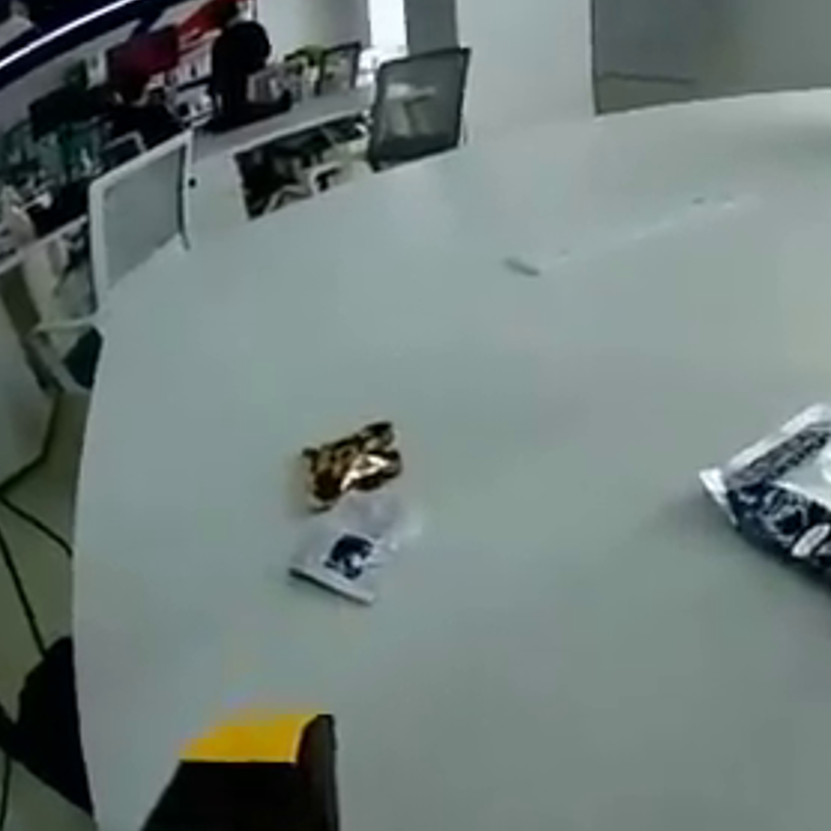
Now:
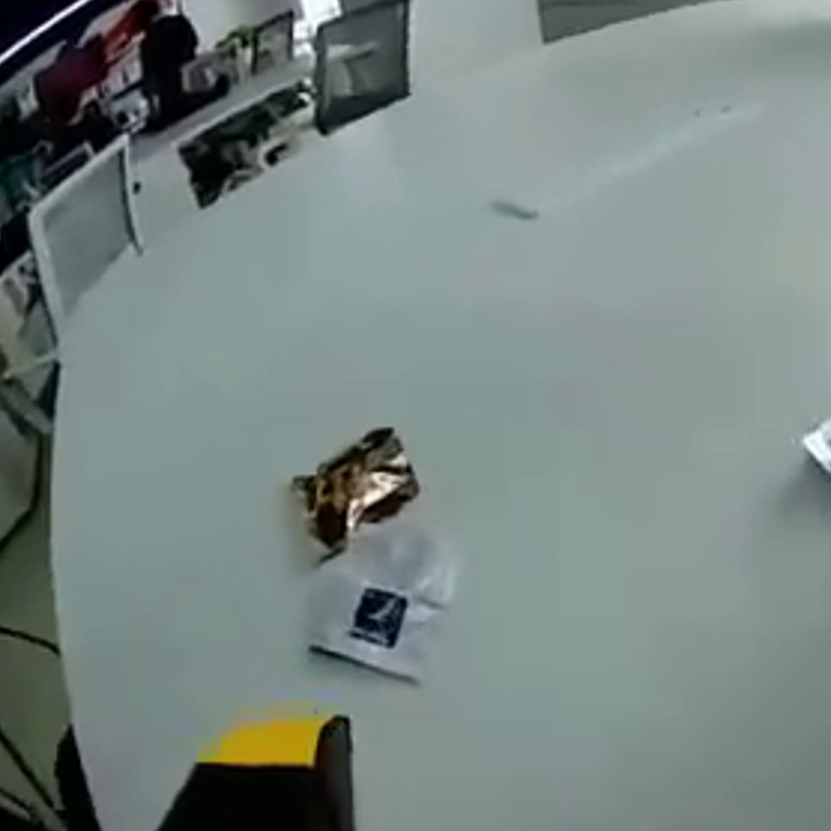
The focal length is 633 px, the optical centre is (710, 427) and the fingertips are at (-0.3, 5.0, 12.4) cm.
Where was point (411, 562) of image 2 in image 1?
[385, 520]
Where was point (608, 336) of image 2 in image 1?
[575, 378]
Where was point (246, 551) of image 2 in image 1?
[252, 497]
